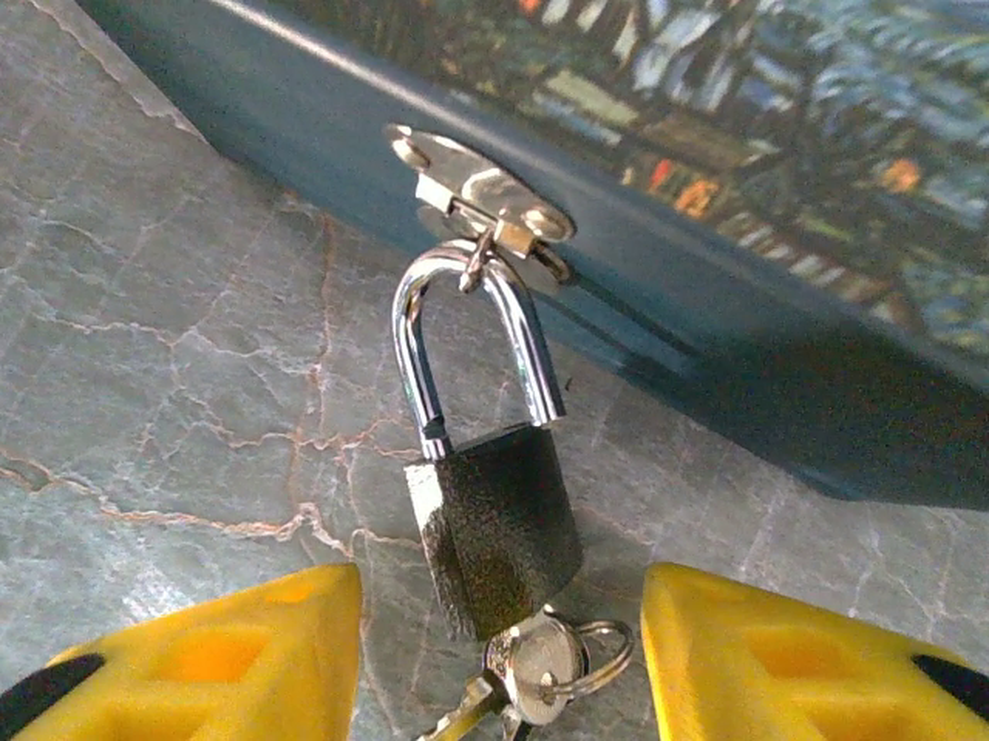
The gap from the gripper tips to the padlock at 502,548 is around 0.7 cm.
